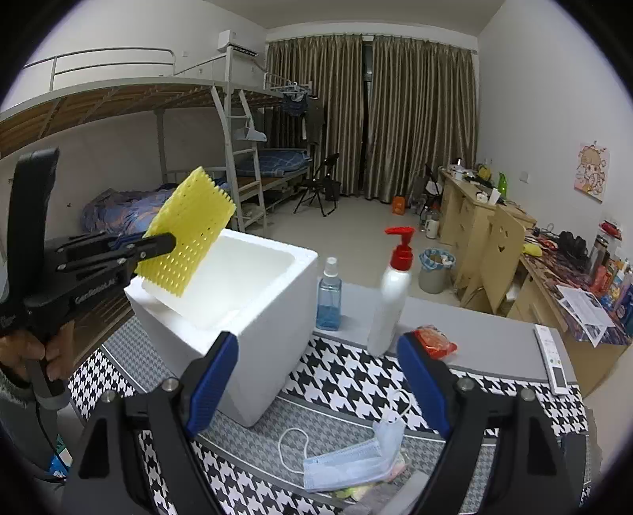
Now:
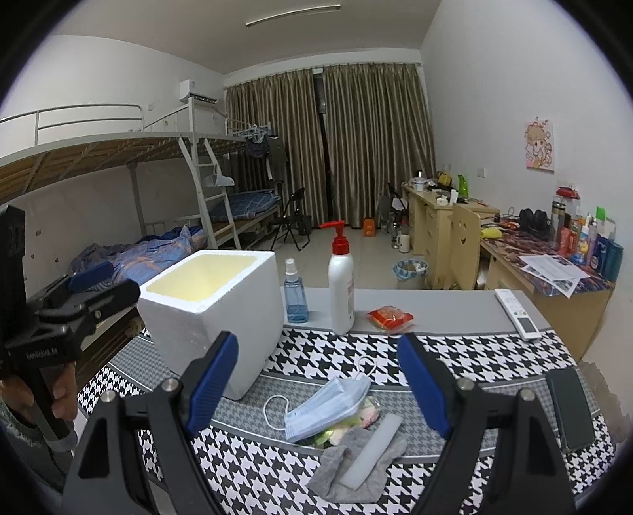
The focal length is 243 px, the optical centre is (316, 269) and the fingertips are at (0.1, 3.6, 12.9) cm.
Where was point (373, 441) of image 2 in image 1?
[396, 500]
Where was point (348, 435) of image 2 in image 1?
[372, 492]
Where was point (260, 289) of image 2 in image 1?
[293, 300]
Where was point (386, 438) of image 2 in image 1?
[410, 498]
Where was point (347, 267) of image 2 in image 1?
[404, 286]
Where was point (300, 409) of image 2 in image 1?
[324, 458]
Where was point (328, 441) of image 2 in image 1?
[350, 496]
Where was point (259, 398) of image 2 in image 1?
[274, 428]
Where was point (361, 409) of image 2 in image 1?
[393, 469]
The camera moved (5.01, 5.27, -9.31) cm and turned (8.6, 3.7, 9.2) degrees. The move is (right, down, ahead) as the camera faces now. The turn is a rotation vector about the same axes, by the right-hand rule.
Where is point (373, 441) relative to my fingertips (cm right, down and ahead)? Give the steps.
Match in image 1: (396, 500)
Lens distortion: too large to triangulate
Depth by eye: about 21.7 cm
Right of the camera: about 6.3 cm
Down from the camera: about 19.2 cm
Offset = (right, down, depth) - fingertips = (6.3, 19.2, 21.7) - (0.1, 3.6, 12.9) = (6.2, 15.6, 8.8) cm
Would closing now pinch that exact spot? no
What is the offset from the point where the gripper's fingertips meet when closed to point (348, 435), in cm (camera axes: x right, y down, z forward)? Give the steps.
Match in image 1: (372, 492)
Lens distortion: too large to triangulate
Depth by eye: about 22.9 cm
Right of the camera: about 3.6 cm
Down from the camera: about 18.9 cm
Offset = (right, down, depth) - fingertips = (3.6, 18.9, 22.9) - (0.1, 3.6, 12.9) = (3.5, 15.3, 10.0) cm
Would closing now pinch that exact spot? no
